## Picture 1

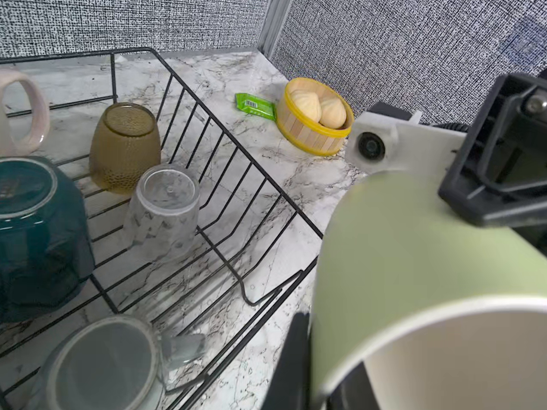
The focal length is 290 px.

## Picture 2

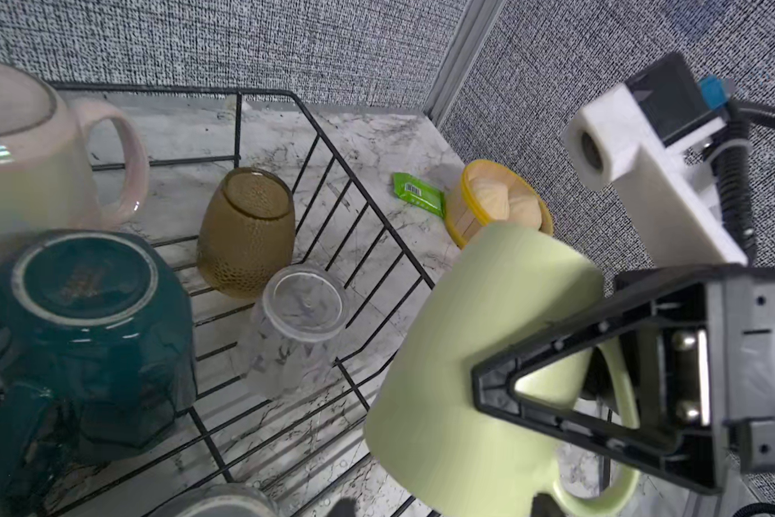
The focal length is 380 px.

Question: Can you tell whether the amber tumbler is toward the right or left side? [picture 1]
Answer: left

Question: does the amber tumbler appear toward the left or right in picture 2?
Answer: left

